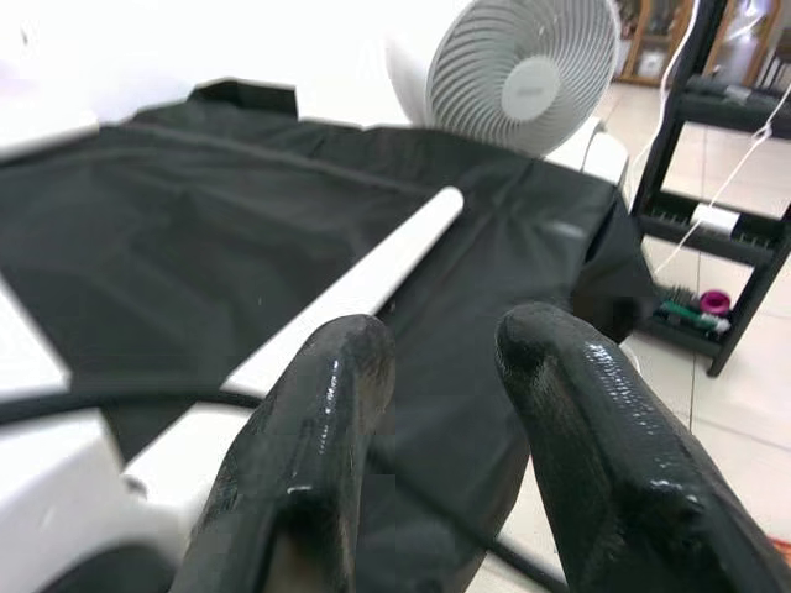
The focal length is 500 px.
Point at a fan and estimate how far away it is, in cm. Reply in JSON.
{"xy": [507, 73], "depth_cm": 59.6}
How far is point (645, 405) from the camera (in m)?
0.064
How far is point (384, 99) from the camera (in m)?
0.699
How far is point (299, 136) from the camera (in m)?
0.632
